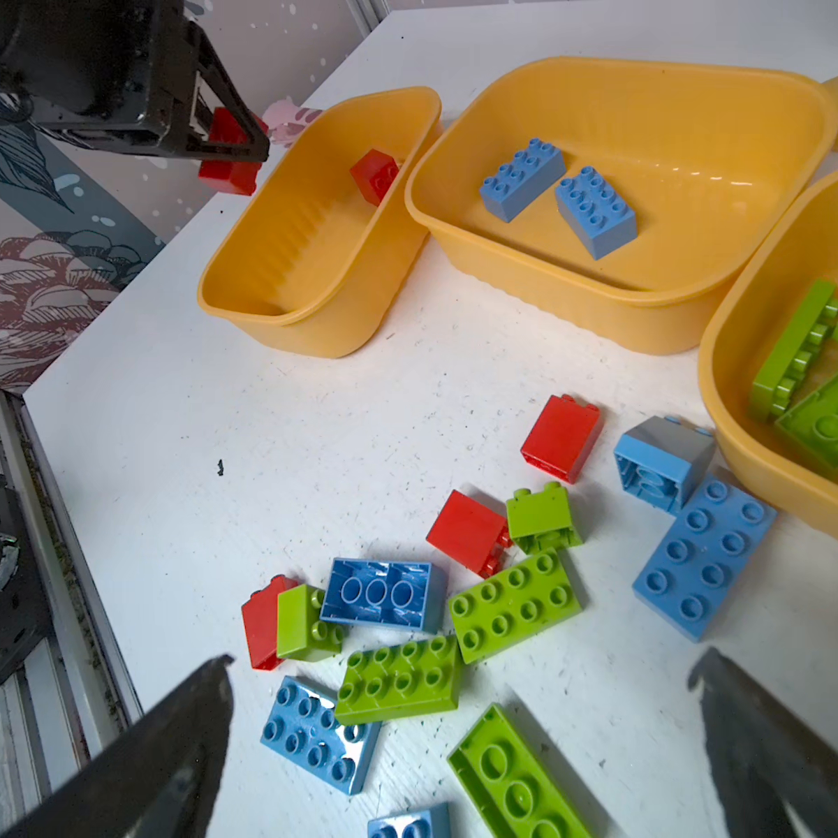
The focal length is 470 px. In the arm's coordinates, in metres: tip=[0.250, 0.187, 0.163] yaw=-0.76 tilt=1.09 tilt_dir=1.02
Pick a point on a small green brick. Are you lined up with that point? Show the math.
Small green brick: at (402, 682)
Where the gripper would land if it went straight down: (585, 712)
Offset right in the image ≈ -0.084 m
Offset up in the image ≈ 0.013 m
Image right, in the arm's axes = (cos(yaw), sin(yaw)) = (cos(-0.76), sin(-0.76)) = (0.725, -0.689)
Image up, in the arm's axes = (-sin(yaw), cos(yaw)) = (0.689, 0.725)
Move = offset right × image right + offset up × image up = -0.084 × (0.725, -0.689) + 0.013 × (0.689, 0.725) = (-0.052, 0.067) m
Target = tip + move = (0.250, 0.187) + (-0.052, 0.067) = (0.198, 0.254) m
Distance to move = √((-0.052)² + 0.067²) = 0.085 m
Lined up (within 0.02 m)? 0.085 ≥ 0.02, so no
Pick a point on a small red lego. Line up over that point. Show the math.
Small red lego: at (565, 431)
Where the gripper would land if it went straight down: (585, 712)
Offset right in the image ≈ 0.010 m, after correcting for the viewing angle (in raw pixels, the point is left of the landing spot)
Offset up in the image ≈ 0.126 m
Image right, in the arm's axes = (cos(yaw), sin(yaw)) = (cos(-0.76), sin(-0.76)) = (0.725, -0.689)
Image up, in the arm's axes = (-sin(yaw), cos(yaw)) = (0.689, 0.725)
Move = offset right × image right + offset up × image up = 0.010 × (0.725, -0.689) + 0.126 × (0.689, 0.725) = (0.094, 0.084) m
Target = tip + move = (0.250, 0.187) + (0.094, 0.084) = (0.344, 0.271) m
Distance to move = √(0.094² + 0.084²) = 0.126 m
Lined up before moving (within 0.02 m)? 0.126 ≥ 0.02, so no
